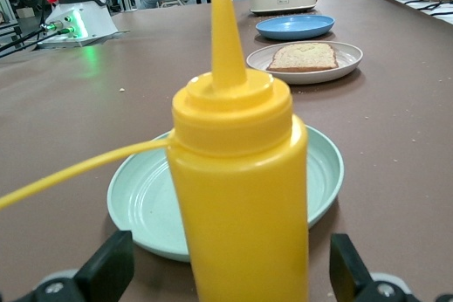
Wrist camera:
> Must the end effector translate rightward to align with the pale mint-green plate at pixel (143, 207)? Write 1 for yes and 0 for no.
0
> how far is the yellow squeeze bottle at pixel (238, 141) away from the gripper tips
8.9 centimetres
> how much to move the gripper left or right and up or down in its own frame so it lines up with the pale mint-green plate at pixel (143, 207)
8.3 centimetres to the left, then 2.9 centimetres down
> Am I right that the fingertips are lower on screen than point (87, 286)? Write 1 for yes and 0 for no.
0
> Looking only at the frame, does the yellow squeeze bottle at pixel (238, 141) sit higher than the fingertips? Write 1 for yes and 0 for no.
1
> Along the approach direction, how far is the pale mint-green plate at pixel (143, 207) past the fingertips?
11.6 centimetres
